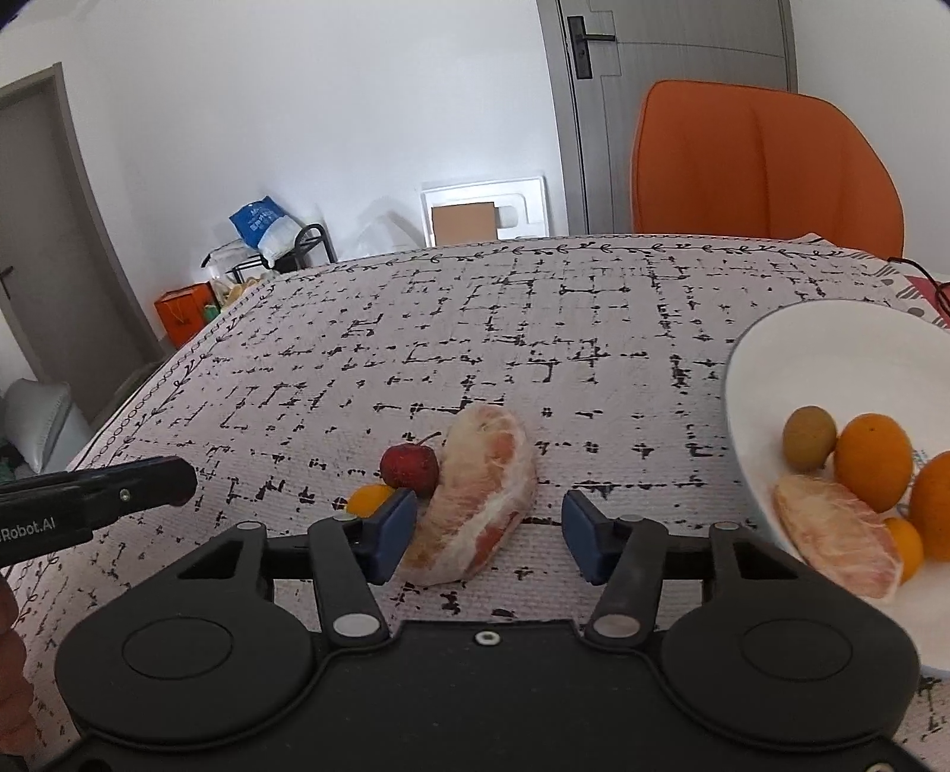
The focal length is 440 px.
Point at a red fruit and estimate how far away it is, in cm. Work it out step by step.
Position in the image: (407, 465)
Edge pixels: (382, 457), (438, 476)
Size in the image = √((438 − 382)² + (476 − 457)²) = 59 px
Real size ≈ 2.5 cm
Distance = focal length × real size / size in the image = 440 × 2.5 / 59 = 18.6 cm
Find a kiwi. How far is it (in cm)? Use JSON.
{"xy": [809, 435], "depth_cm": 14.2}
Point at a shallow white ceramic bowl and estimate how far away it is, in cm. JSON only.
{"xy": [852, 357], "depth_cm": 17.6}
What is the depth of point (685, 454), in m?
0.179
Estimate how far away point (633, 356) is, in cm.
23.4
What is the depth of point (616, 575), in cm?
7.0
